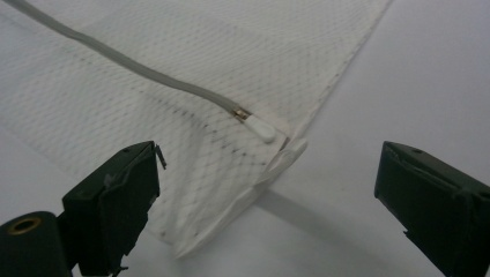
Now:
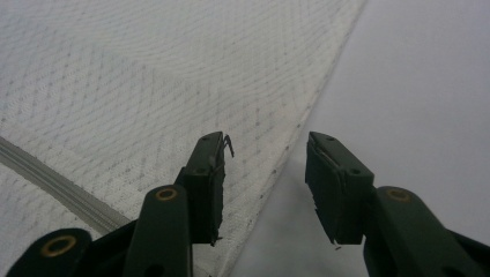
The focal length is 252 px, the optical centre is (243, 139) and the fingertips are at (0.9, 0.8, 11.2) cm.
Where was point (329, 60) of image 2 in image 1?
[368, 27]
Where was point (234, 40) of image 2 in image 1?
[296, 15]
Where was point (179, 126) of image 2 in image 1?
[259, 60]
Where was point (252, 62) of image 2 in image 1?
[310, 28]
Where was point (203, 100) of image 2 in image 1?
[278, 46]
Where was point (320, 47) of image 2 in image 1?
[361, 19]
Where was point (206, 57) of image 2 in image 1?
[276, 24]
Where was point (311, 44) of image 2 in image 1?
[354, 17]
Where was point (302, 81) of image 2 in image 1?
[347, 37]
